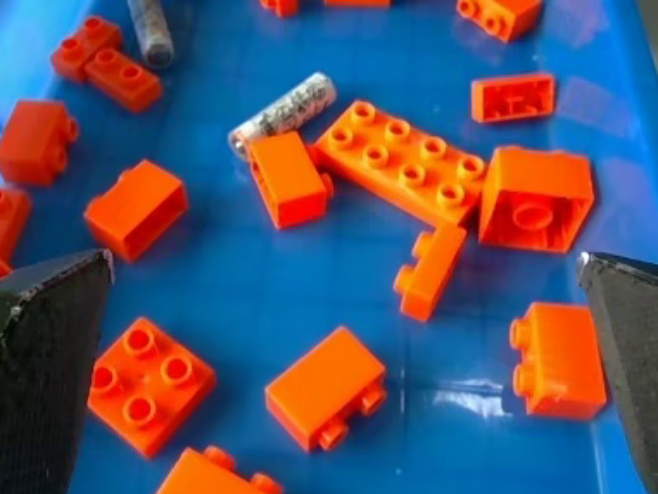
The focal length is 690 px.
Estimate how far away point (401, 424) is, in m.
0.196
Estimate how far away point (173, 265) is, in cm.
22.7
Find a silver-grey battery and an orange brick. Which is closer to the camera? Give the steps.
Silver-grey battery: pixel (313, 94), depth ≈ 25.6 cm
Orange brick: pixel (337, 382), depth ≈ 18.9 cm
Compare the depths: 18.9 < 25.6
Closer: orange brick
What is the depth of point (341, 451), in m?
0.192
